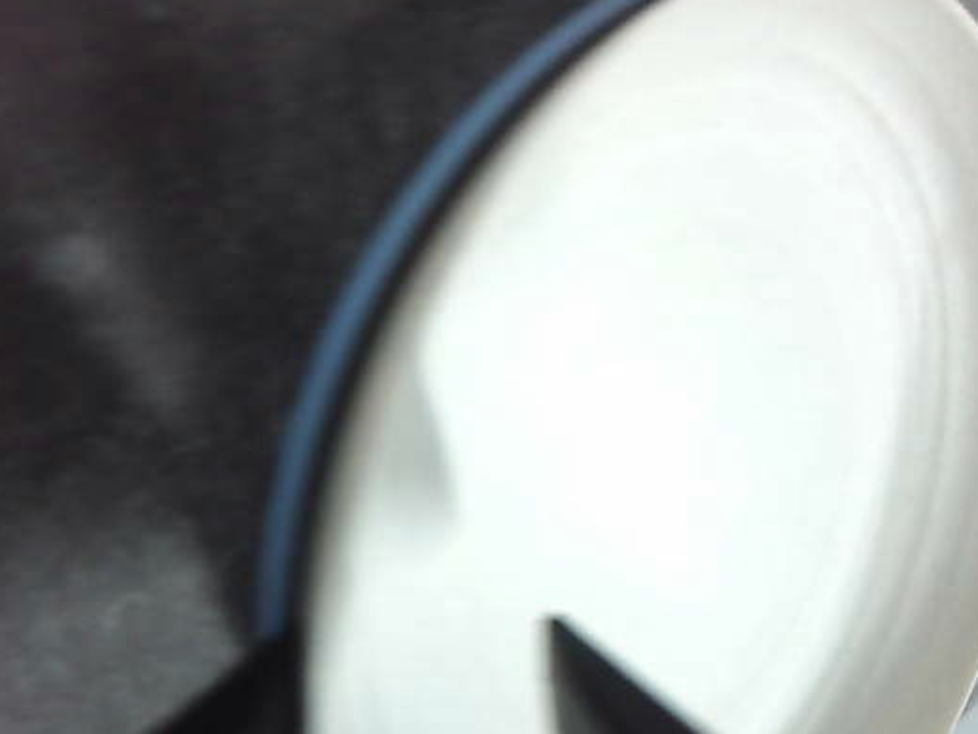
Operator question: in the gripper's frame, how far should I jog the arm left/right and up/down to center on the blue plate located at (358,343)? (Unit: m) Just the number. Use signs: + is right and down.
(-0.012, -0.037)

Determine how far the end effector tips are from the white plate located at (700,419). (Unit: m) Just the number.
0.079

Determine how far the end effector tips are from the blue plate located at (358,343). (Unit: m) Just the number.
0.048

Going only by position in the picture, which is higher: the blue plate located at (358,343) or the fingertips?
the blue plate located at (358,343)

